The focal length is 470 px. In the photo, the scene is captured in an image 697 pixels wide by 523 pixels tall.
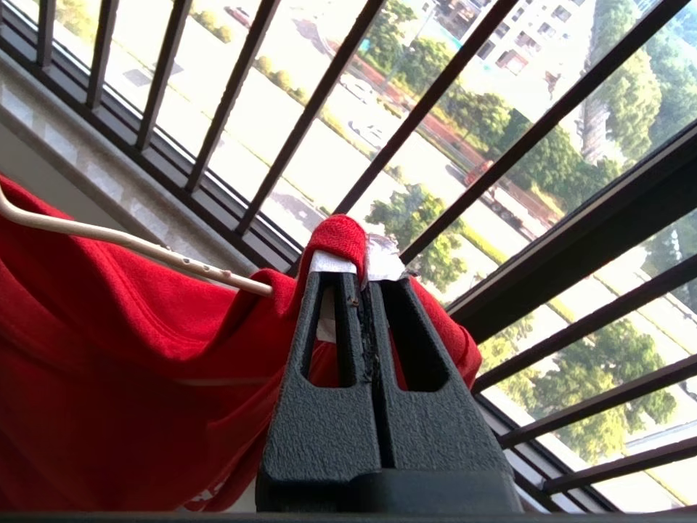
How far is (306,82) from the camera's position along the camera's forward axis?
0.81 m

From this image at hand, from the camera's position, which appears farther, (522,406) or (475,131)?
(522,406)

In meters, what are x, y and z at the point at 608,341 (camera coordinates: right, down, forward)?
(0.452, 0.140, 0.854)

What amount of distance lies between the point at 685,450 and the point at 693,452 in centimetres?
1.1

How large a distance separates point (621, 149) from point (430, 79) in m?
0.29

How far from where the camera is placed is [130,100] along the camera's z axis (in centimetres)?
95.2

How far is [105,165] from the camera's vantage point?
89.4cm

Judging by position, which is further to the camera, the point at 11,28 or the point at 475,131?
the point at 11,28

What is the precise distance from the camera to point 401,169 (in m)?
0.81

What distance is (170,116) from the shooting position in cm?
94.7

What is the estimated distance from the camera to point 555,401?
95.5cm

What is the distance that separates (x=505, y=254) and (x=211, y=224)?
0.56m

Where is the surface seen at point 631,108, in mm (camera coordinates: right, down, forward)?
(383, -207, 665)

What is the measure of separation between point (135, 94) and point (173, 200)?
0.24m

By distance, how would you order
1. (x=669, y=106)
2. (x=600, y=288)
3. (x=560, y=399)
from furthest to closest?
(x=560, y=399) > (x=600, y=288) > (x=669, y=106)

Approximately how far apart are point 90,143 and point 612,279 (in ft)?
3.21

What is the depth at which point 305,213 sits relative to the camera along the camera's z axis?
3.066ft

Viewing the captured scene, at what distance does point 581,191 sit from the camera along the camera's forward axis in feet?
2.43

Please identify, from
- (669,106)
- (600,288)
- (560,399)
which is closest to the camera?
(669,106)

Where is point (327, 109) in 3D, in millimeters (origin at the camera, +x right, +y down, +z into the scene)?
(-36, -260, 807)

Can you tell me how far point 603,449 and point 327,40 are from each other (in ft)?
3.12

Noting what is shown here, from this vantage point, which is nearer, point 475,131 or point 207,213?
point 475,131

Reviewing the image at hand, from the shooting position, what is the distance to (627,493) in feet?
3.35
